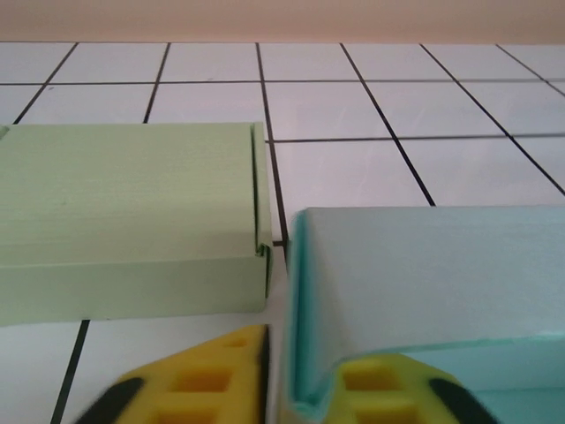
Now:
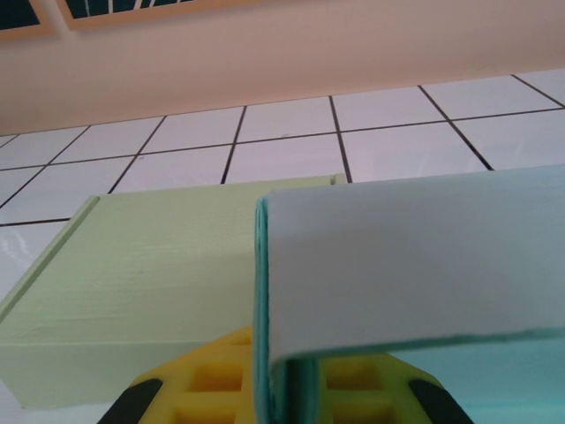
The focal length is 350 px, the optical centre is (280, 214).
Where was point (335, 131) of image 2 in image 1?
[259, 80]
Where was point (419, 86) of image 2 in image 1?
[341, 44]
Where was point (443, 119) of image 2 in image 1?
[357, 79]
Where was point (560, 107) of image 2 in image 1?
[451, 80]
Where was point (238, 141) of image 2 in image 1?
[161, 81]
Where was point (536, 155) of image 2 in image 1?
[426, 120]
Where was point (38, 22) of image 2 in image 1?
out of view
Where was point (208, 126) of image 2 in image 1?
[128, 61]
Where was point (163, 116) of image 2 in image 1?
[74, 42]
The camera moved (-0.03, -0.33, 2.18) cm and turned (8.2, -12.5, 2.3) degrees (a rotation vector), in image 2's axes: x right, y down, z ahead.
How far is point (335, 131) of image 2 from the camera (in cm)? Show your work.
In image 1: (259, 80)
Lens distortion: small
With the camera's turn undone = (259, 80) rotated by (-8.2, 12.5, -2.3) degrees = (331, 133)
Disparity in x = 331 - 335 = -4 px, too small to triangulate
Depth by eye ≈ 32.9 cm
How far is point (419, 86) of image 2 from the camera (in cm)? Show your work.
In image 1: (341, 44)
Lens distortion: small
With the camera's turn undone = (341, 44) rotated by (-8.2, 12.5, -2.3) degrees = (412, 90)
Disparity in x = 412 - 419 = -7 px, too small to triangulate
Depth by eye ≈ 39.1 cm
